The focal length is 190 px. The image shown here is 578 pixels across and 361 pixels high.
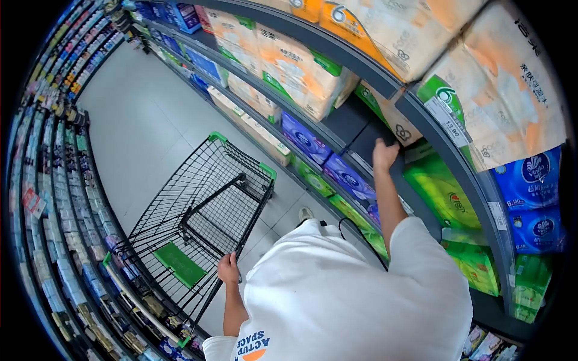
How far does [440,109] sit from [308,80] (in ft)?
1.095

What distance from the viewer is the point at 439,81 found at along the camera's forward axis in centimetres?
17.5

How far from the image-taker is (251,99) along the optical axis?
0.889 m

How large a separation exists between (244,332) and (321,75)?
1.832ft

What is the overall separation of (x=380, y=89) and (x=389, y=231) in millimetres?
319

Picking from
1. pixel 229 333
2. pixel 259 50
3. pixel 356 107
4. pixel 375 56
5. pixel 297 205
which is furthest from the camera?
pixel 297 205

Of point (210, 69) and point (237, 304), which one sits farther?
point (210, 69)

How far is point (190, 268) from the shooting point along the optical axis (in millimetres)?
782

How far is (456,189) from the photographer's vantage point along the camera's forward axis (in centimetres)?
37.8

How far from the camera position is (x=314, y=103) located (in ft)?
1.645

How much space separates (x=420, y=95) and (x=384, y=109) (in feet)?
1.186

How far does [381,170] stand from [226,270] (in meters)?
0.580

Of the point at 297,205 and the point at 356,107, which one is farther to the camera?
the point at 297,205

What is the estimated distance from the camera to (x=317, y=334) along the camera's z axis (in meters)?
0.172

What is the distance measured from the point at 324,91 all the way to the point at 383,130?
1.060ft

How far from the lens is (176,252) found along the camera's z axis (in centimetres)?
80.3

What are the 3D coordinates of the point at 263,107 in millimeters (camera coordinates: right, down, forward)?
(-134, -395, 868)

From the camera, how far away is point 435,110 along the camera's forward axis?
211 millimetres

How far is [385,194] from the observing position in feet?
1.365

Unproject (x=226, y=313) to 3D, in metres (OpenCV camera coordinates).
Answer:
(-0.186, 0.375, 0.424)

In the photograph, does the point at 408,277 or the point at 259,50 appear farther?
the point at 259,50

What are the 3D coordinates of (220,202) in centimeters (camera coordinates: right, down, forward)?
(-40.5, 9.8, 101.3)

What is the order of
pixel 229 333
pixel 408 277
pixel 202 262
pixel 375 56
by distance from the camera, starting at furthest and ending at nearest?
pixel 202 262, pixel 229 333, pixel 375 56, pixel 408 277
